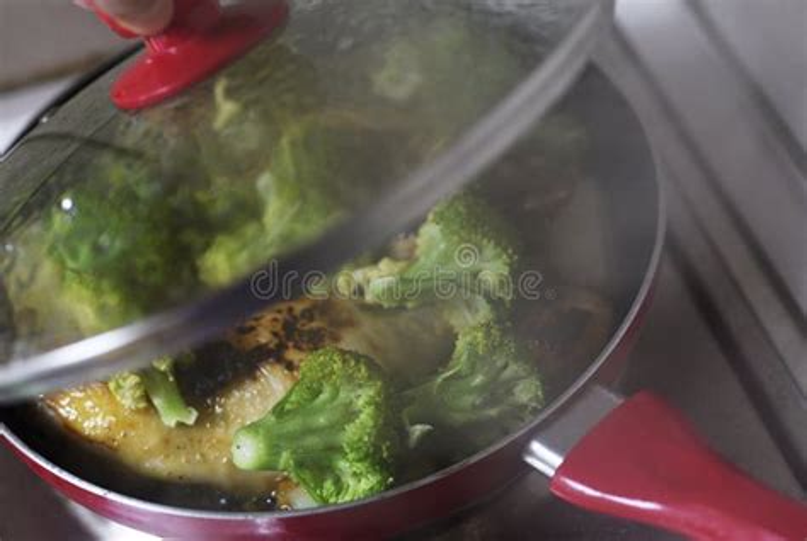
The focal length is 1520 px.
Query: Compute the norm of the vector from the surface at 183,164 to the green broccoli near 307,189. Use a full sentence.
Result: The real-world distance between the surface at 183,164 and the green broccoli near 307,189 is approximately 0.048 m.
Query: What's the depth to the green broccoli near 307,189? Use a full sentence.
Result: The green broccoli near 307,189 appears at a camera distance of 0.507 m.
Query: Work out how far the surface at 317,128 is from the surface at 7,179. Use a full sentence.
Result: The direct distance between the surface at 317,128 and the surface at 7,179 works out to 0.133 m.
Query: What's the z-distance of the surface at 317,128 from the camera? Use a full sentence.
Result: The distance from the camera to the surface at 317,128 is 0.522 m.
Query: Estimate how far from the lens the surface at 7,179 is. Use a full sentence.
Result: By my estimate, the surface at 7,179 is 0.576 m from the camera.
